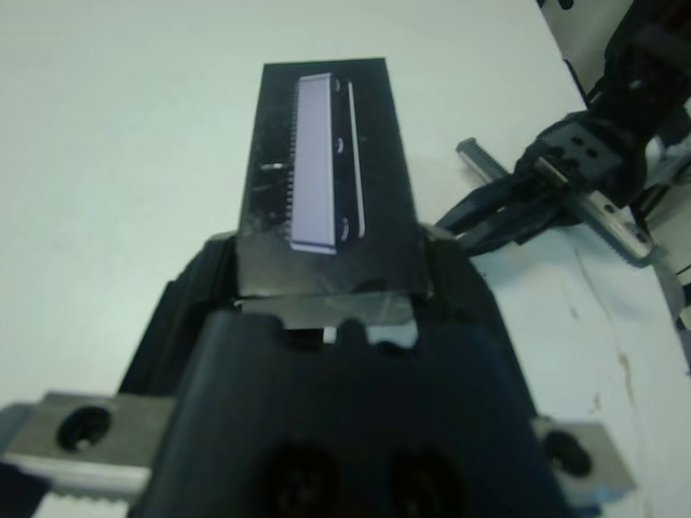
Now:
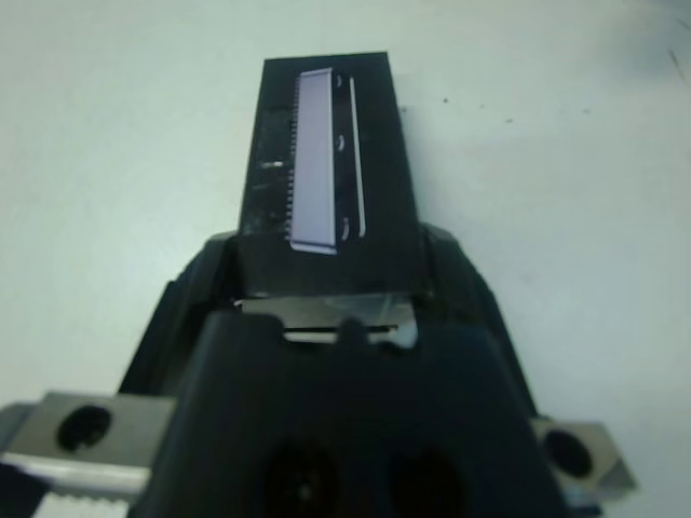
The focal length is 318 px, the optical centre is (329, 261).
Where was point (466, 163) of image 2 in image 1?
hidden
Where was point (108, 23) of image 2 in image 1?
[159, 124]
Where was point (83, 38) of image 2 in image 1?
[136, 131]
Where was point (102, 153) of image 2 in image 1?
[134, 223]
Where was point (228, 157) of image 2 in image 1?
hidden
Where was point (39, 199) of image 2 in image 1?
[72, 250]
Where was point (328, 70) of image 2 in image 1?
moved
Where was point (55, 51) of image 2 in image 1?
[110, 135]
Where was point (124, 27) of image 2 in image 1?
[171, 130]
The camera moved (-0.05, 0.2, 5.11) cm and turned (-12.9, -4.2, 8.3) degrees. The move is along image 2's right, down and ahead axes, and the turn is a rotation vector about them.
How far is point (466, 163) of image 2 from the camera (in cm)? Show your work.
In image 1: hidden, so can't triangulate
Estimated depth ~ 15.7 cm
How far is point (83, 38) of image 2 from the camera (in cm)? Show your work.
In image 1: (136, 131)
Lens distortion: too large to triangulate
Estimated depth ~ 21.7 cm
